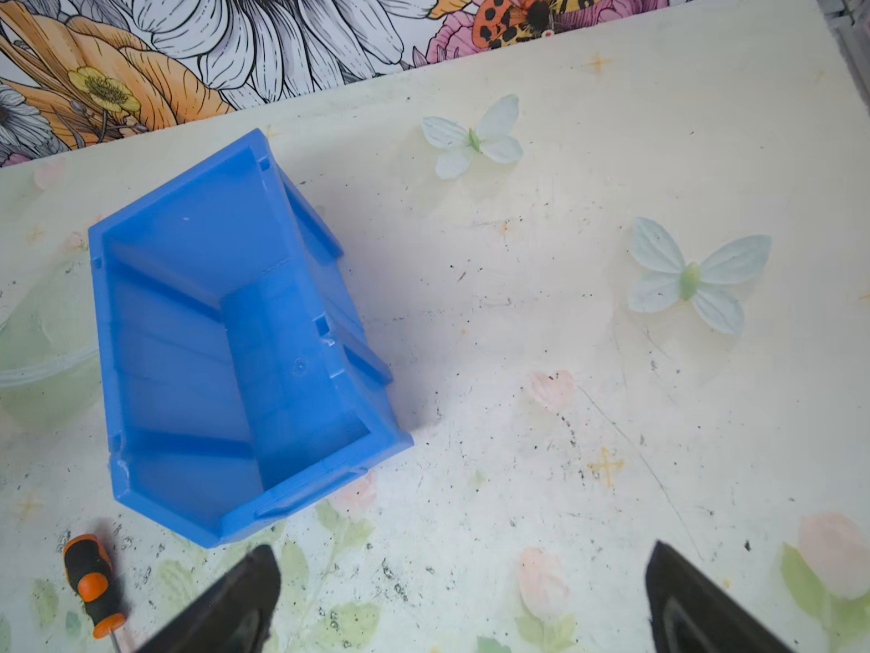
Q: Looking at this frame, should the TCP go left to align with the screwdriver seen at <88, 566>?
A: Yes.
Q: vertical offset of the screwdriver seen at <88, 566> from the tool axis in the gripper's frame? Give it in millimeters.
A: 202 down
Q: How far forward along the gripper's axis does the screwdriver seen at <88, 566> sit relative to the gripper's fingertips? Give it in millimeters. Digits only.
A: 142
